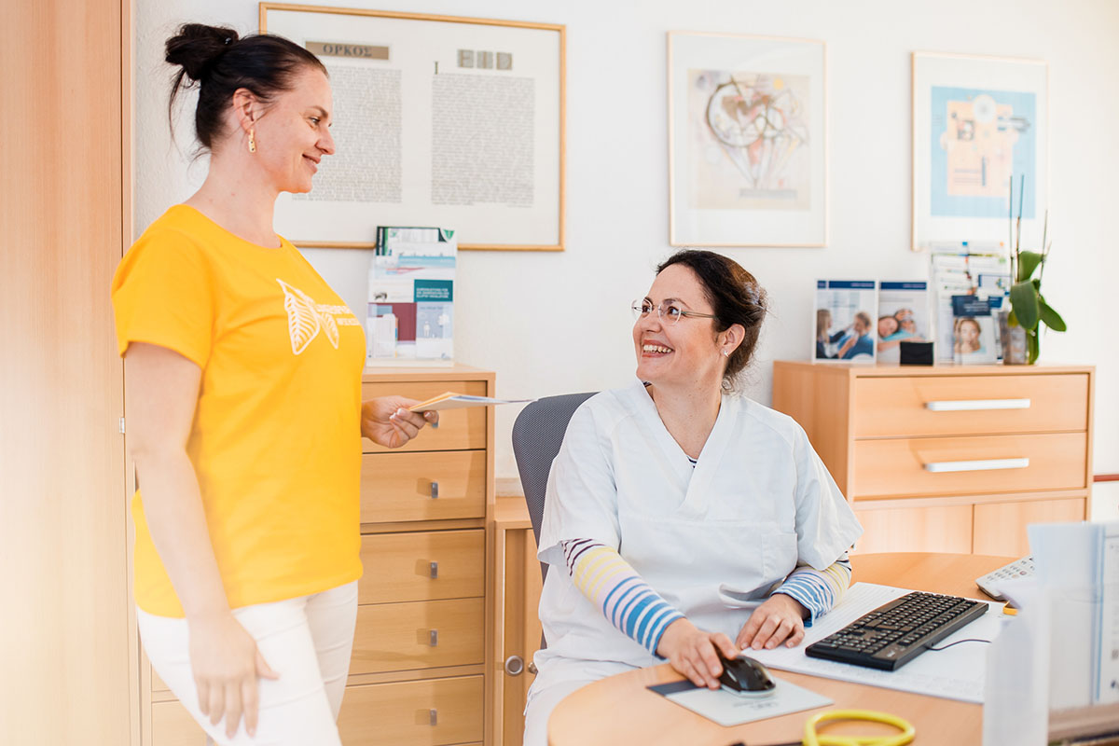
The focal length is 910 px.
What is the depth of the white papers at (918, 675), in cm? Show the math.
Edges: (744, 651), (983, 691)
Actual size ~ 32.7 cm
Size in pixels = sqrt((983 - 744)**2 + (691 - 651)**2) = 242 px
Distance from the camera = focal length * actual size / size in pixels = 910 * 32.7 / 242 = 123.0 cm
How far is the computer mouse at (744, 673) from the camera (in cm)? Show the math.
Edges: (719, 681), (773, 681)
Actual size ~ 6.8 cm
Size in pixels = 773 - 719 = 54 px
Distance from the camera = focal length * actual size / size in pixels = 910 * 6.8 / 54 = 114.6 cm
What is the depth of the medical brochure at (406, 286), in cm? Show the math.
Edges: (414, 227), (409, 359)
Actual size ~ 37.3 cm
Size in pixels = sqrt((414 - 409)**2 + (359 - 227)**2) = 132 px
Distance from the camera = focal length * actual size / size in pixels = 910 * 37.3 / 132 = 257.1 cm
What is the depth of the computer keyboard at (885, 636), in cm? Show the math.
Edges: (806, 654), (988, 604)
Actual size ~ 27.1 cm
Size in pixels = sqrt((988 - 806)**2 + (654 - 604)**2) = 189 px
Distance from the camera = focal length * actual size / size in pixels = 910 * 27.1 / 189 = 130.5 cm
